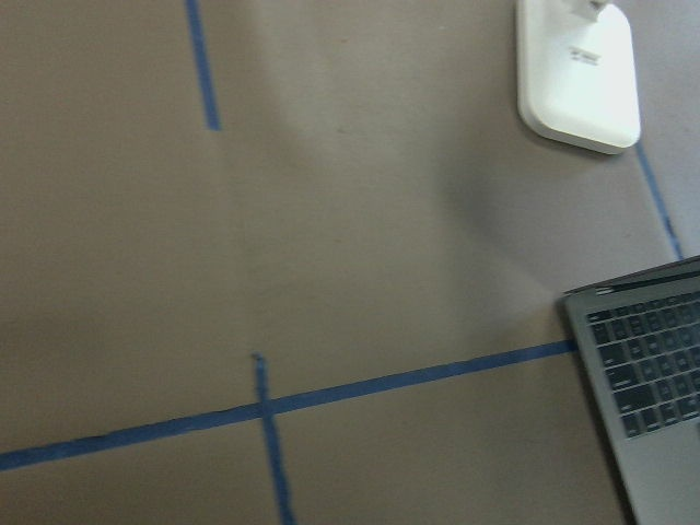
Prompt: Which is farther from the spot the photo was taken from, the surface at (x=6, y=213) or the surface at (x=575, y=82)?
Response: the surface at (x=575, y=82)

Prompt: what is distance of the surface at (x=1, y=251) to the camera
(Unit: cm)
Response: 32.2 centimeters

Prompt: How much distance separates the camera from the surface at (x=566, y=240)? (Unit: cm)
Response: 44.2 centimeters

Prompt: How far into the scene is the surface at (x=268, y=279), counting from the camera? (Unit: cm)
Response: 36.2 centimeters

Prompt: Depth reading at the surface at (x=448, y=32)? (Unit: cm)
Response: 47.2 centimeters

